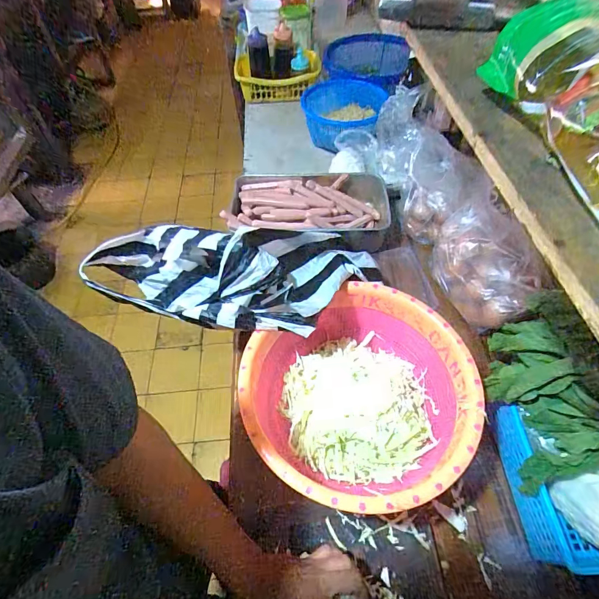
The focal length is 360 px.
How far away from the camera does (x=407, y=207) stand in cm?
81.1

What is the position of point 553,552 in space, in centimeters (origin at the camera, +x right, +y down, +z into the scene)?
(33.3, 33.1, 47.4)

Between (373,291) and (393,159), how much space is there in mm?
391

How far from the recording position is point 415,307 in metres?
0.564

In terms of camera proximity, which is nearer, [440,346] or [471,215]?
[440,346]

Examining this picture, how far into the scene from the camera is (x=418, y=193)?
0.786m

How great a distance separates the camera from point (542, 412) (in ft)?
1.608

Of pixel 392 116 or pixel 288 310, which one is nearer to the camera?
pixel 288 310

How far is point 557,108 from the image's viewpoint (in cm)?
26.9

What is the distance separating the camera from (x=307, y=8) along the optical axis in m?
1.096

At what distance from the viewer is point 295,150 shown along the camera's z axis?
101.0cm

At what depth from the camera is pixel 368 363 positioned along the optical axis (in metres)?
0.591

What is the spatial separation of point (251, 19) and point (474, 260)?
1047mm

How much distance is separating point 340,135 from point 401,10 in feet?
1.486

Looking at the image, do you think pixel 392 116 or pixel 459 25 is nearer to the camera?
pixel 459 25

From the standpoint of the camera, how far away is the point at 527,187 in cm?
26.9

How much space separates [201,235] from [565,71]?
1.397ft

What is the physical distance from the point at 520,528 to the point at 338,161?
0.793m

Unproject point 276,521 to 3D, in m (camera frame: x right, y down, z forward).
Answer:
(-0.033, 0.321, 0.524)

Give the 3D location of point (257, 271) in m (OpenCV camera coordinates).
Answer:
(-0.058, -0.039, 0.493)

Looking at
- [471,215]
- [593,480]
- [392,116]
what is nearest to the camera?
[593,480]

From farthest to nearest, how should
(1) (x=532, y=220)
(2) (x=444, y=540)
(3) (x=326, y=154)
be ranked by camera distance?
1. (3) (x=326, y=154)
2. (2) (x=444, y=540)
3. (1) (x=532, y=220)

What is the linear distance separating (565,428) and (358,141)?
2.424 feet
